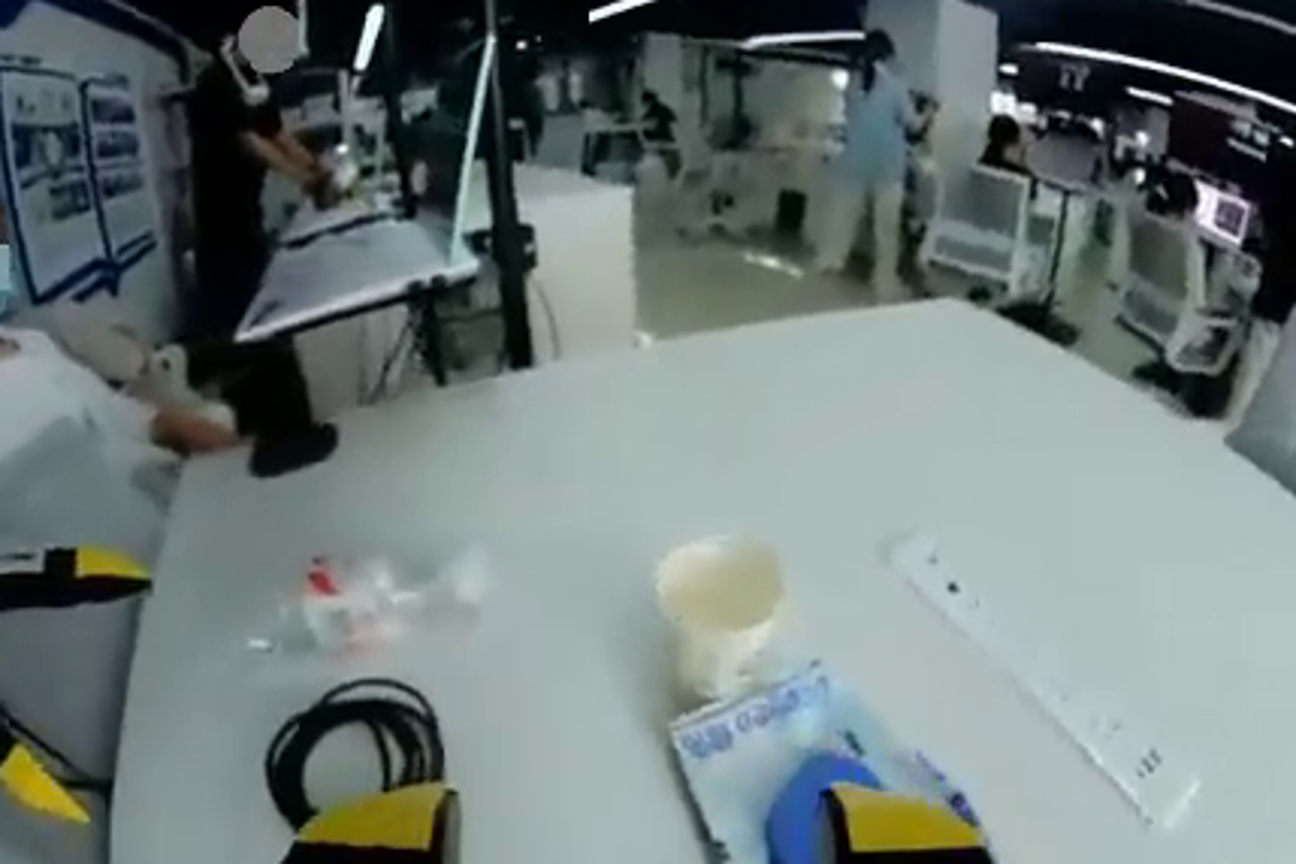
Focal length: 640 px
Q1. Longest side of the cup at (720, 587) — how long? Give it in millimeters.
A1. Somewhere around 87 millimeters.

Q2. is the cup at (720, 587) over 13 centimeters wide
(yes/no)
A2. no

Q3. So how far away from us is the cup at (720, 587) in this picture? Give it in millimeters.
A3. Close to 326 millimeters.

